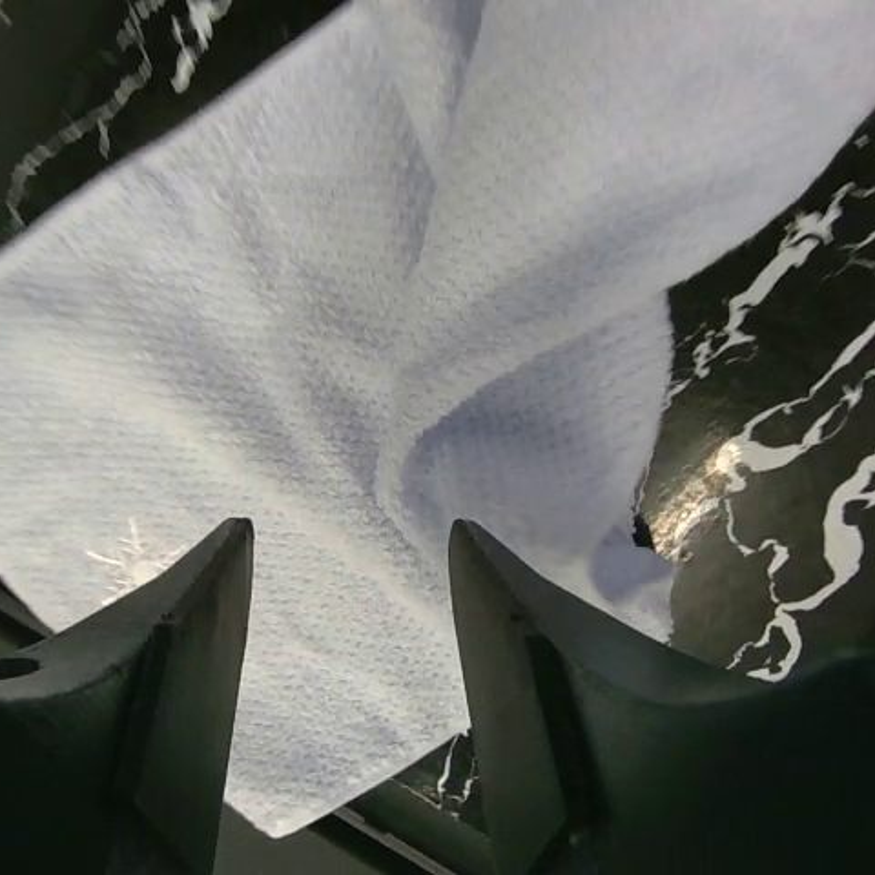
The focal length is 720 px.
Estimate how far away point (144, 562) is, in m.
0.270
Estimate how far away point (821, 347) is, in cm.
22.0
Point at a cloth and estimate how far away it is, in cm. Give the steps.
Location: (356, 318)
Edges: (278, 55), (669, 620)
Size in the image = sqrt((669 - 278)^2 + (620 - 55)^2) = 687 px
True size ≈ 21.3 cm
Depth = focal length * true size / size in the image = 720 * 21.3 / 687 = 22.3 cm
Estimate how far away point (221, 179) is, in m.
0.226
